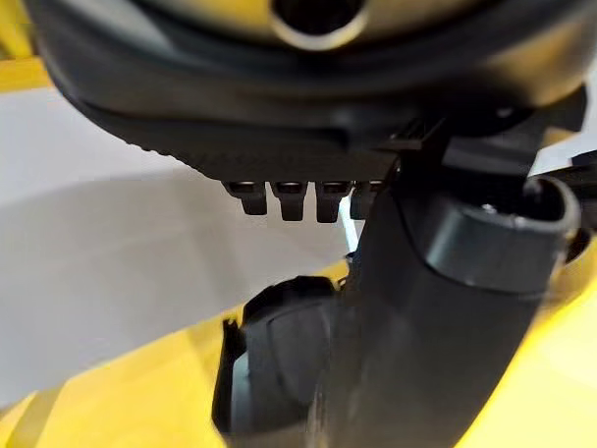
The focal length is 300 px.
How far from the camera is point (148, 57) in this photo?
50 millimetres

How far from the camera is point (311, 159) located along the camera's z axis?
0.250 feet

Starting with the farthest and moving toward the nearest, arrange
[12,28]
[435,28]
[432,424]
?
[12,28], [432,424], [435,28]

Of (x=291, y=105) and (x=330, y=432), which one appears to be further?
(x=330, y=432)

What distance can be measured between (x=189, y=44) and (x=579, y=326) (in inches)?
10.79

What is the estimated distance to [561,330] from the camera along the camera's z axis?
19.2 cm

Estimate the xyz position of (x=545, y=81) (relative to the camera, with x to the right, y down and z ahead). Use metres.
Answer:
(0.042, -0.024, 0.050)

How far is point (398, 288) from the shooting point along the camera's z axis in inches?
2.52

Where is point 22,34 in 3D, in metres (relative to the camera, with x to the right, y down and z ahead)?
(-0.161, -0.110, 0.181)

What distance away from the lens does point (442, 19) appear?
0.04 meters

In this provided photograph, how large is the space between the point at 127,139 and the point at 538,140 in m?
0.09

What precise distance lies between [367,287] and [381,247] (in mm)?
11

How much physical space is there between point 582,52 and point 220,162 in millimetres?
79

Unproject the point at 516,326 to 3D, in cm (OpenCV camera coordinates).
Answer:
(4.6, 2.1, 5.8)

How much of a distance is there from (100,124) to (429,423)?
103 millimetres

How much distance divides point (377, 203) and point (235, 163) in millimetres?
42

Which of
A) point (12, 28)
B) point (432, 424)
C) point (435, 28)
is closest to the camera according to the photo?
point (435, 28)

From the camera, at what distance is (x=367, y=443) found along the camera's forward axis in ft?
0.26

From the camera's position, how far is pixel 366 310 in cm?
7.2

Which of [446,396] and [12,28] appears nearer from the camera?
[446,396]

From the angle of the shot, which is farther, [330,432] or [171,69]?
[330,432]

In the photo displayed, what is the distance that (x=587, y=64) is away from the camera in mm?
50

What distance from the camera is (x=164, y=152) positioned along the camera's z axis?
7.6 cm
